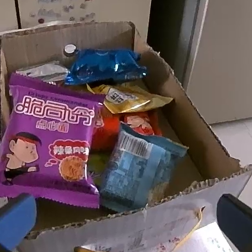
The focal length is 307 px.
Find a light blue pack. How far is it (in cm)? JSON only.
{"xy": [138, 170], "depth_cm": 27.9}
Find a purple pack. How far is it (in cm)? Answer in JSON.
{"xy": [47, 141], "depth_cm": 25.0}
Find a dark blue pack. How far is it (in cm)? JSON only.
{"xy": [107, 65], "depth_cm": 34.8}
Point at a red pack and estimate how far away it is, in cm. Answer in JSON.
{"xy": [141, 122], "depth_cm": 31.9}
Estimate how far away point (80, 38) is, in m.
0.411
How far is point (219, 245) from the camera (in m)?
0.277
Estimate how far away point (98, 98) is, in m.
0.293
